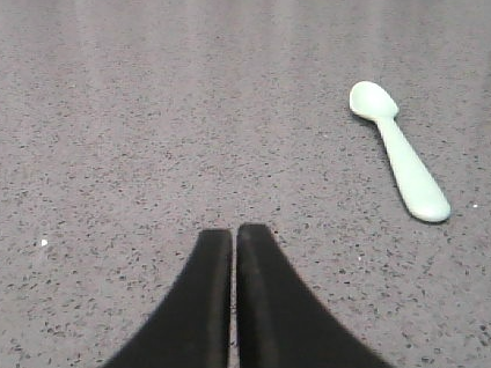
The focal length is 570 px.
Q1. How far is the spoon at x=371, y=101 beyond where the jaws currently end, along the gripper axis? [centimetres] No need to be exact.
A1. 28 cm more.

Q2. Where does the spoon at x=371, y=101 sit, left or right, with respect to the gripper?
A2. Right, as far as I can tell.

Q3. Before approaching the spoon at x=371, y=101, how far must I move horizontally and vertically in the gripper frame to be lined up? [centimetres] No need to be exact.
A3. You'd move 11 cm right and 7 cm down.

